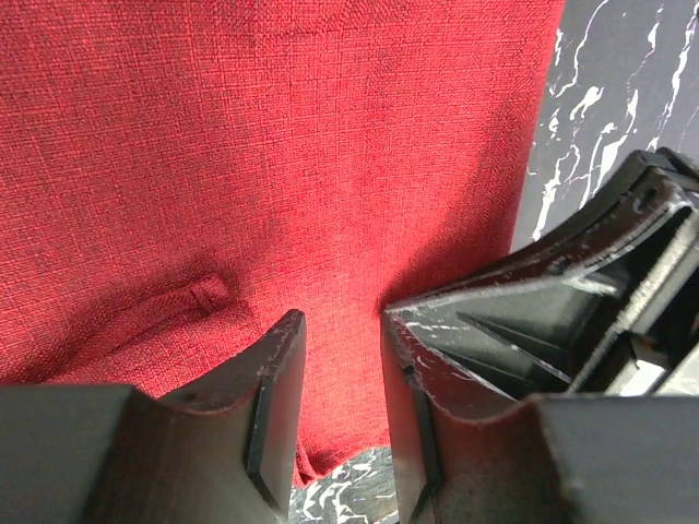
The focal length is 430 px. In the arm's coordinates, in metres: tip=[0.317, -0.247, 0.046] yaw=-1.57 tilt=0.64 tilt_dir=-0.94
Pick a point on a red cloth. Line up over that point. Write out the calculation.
Red cloth: pixel (317, 153)
Spot straight below the gripper: (307, 281)
Error right in the picture ≈ 0.005 m
Error up in the picture ≈ 0.051 m
Picture right, in the arm's axes = (cos(yaw), sin(yaw)) = (cos(-1.57), sin(-1.57)) = (0.001, -1.000)
Picture up, in the arm's axes = (-sin(yaw), cos(yaw)) = (1.000, 0.001)
Move = error right * picture right + error up * picture up = 0.005 * (0.001, -1.000) + 0.051 * (1.000, 0.001) = (0.051, -0.005) m
New position = tip + move = (0.317, -0.247) + (0.051, -0.005) = (0.368, -0.252) m
Distance to move = sqrt(0.051^2 + (-0.005)^2) = 0.051 m
Already lined up (within 0.02 m)? 0.051 >= 0.02, so no
